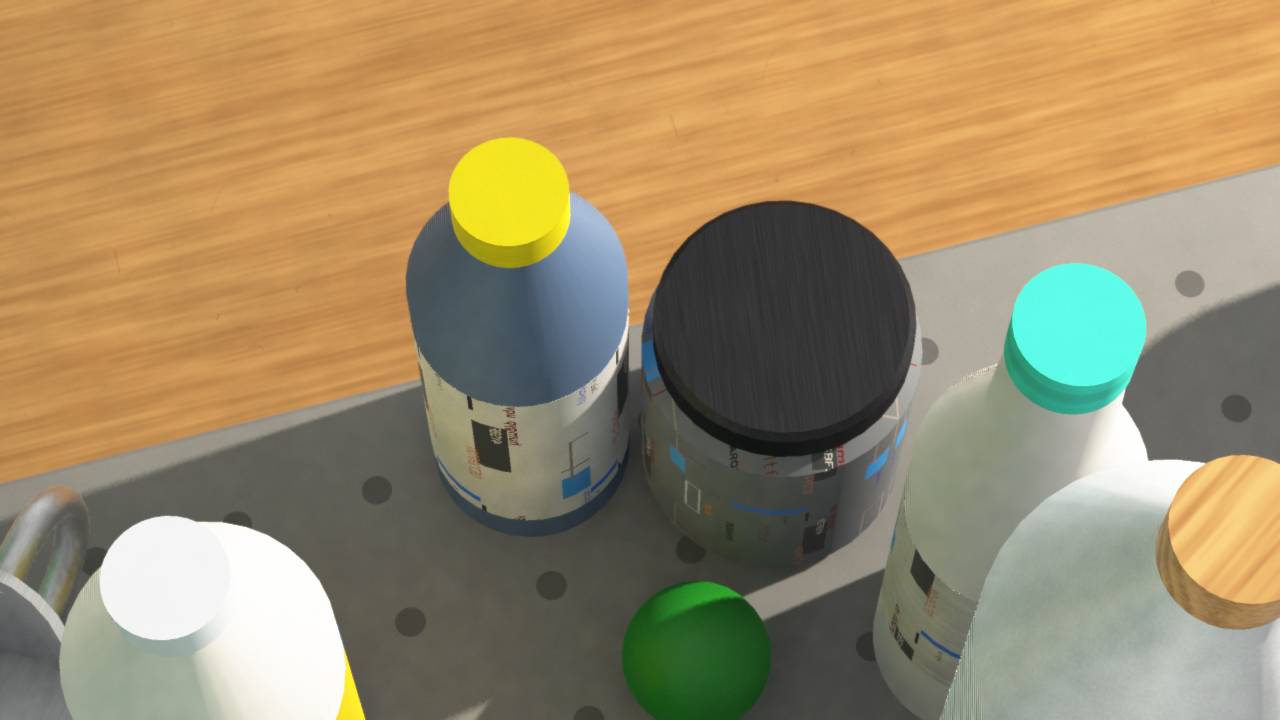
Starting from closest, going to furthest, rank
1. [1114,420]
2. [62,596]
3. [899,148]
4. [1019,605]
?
1. [1019,605]
2. [1114,420]
3. [62,596]
4. [899,148]

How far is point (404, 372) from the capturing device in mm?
1771

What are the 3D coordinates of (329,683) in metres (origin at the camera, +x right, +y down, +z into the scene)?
(-0.076, 0.080, 0.752)

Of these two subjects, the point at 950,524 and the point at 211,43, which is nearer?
the point at 950,524

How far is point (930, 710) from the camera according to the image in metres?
0.876

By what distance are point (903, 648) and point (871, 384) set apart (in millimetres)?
82

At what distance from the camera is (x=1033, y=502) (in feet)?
2.413

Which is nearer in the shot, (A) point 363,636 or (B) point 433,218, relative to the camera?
(B) point 433,218

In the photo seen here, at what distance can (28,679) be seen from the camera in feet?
2.913

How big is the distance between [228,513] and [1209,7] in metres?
1.093

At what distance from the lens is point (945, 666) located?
2.741 feet

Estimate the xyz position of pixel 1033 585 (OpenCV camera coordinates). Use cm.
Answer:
(8.2, 4.7, 64.0)

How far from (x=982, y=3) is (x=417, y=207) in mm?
368

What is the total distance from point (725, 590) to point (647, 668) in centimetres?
3.2

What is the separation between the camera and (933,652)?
83.2 centimetres

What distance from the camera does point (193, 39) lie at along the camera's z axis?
1.855 m

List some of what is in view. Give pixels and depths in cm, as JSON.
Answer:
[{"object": "ball", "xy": [696, 653], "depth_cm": 85.1}]

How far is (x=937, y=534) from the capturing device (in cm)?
76.2
